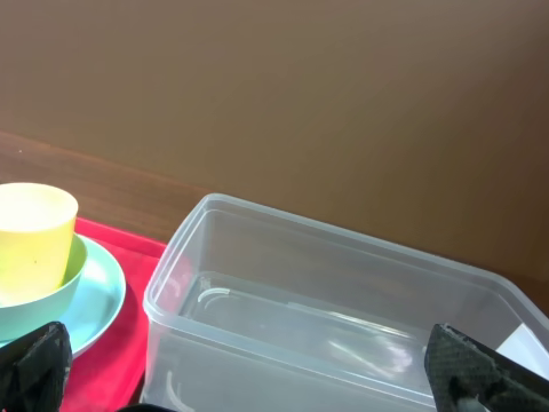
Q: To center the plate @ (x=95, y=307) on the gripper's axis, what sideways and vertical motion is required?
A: 13.3 cm left and 14.2 cm down
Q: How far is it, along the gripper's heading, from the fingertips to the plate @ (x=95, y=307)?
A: 18.2 cm
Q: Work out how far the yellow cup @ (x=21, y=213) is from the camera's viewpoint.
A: 27.9 cm
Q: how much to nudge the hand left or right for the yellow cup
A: 17.3 cm left
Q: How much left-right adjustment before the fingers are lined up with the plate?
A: 13.3 cm left
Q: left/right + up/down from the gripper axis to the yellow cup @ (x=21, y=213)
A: 17.3 cm left and 5.0 cm down
